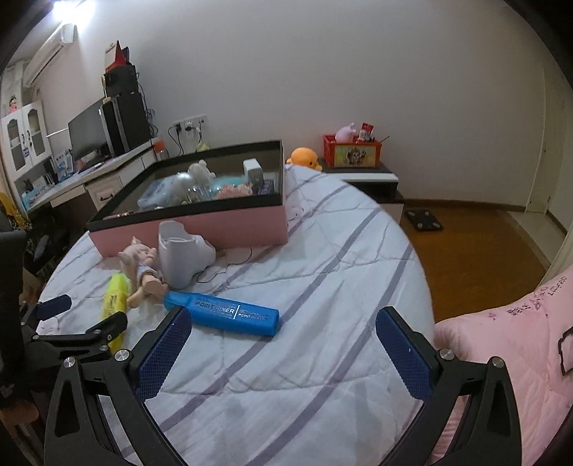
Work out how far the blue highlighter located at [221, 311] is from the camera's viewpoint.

Around 15.8 centimeters.

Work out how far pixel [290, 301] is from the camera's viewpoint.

Around 17.4 centimeters.

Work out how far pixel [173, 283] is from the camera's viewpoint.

Around 18.6 centimeters.

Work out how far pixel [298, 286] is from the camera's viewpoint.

Around 18.6 centimeters.

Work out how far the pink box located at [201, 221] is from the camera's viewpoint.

Around 21.5 centimeters.

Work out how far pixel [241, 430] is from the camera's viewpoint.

Around 9.7 centimeters.

